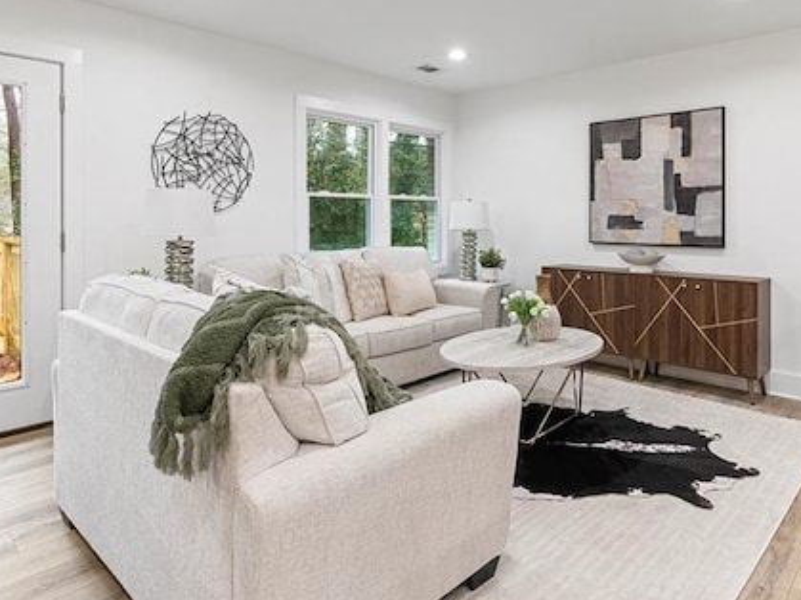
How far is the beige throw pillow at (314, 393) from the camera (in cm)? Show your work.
Opposite edges: (306, 326), (362, 434)
True span: about 29.5 cm
Apparent span = sqrt((362 - 306)^2 + (434 - 326)^2) = 122 px
Focal length: about 580 px
Depth = focal length * true span / apparent span = 580 * 29.5 / 122 = 140.2 cm
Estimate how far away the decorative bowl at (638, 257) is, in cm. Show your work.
Opposite edges: (618, 255), (664, 257)
True span: about 34.7 cm
Apparent span = sqrt((664 - 618)^2 + (257 - 255)^2) = 46 px
Depth = focal length * true span / apparent span = 580 * 34.7 / 46 = 437.5 cm
